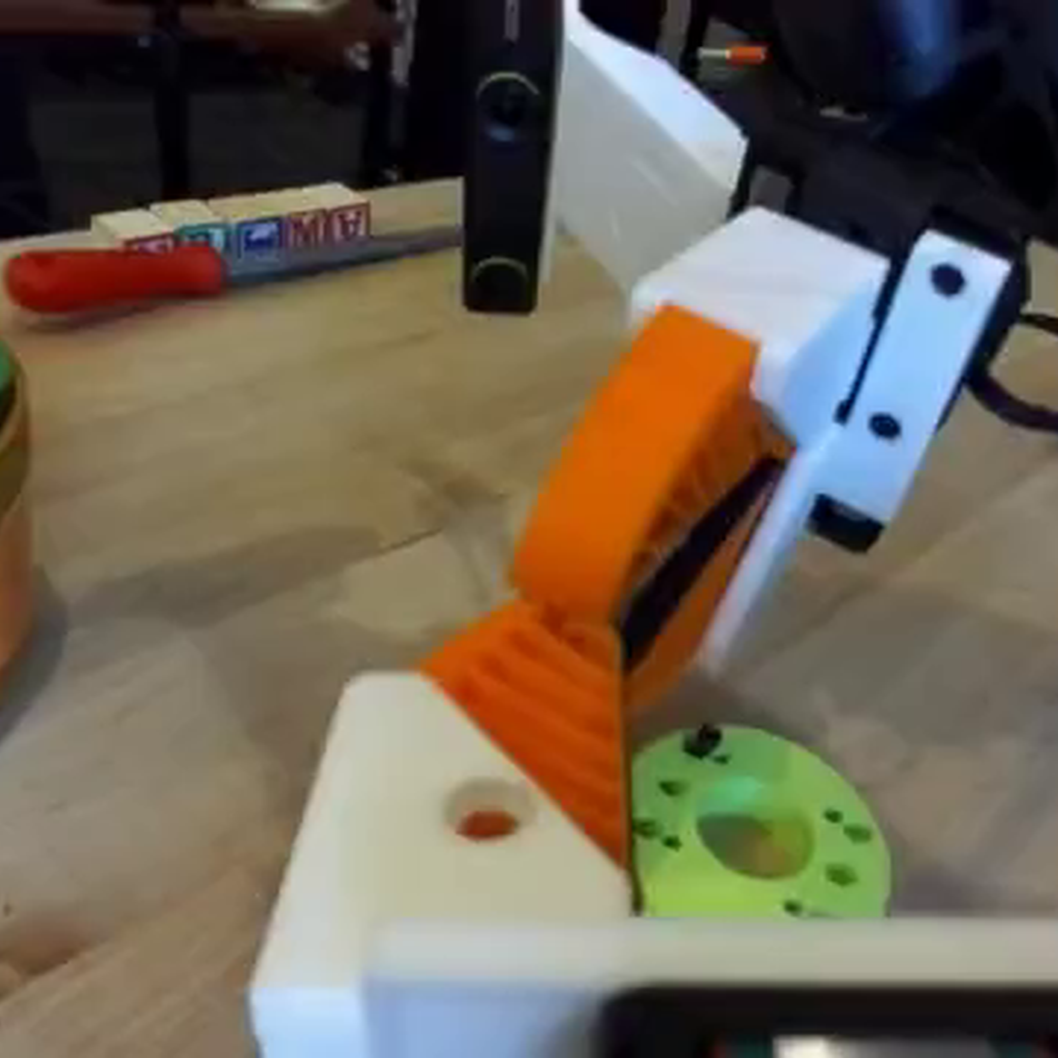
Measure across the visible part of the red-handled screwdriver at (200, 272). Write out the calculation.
Actual size ≈ 20.2 cm
Opposite edges: (4, 284), (371, 263)
Size in the image = √((371 − 4)² + (284 − 263)²) = 368 px
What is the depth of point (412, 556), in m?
0.434
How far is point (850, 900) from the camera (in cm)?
32.1
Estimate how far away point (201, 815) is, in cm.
32.0
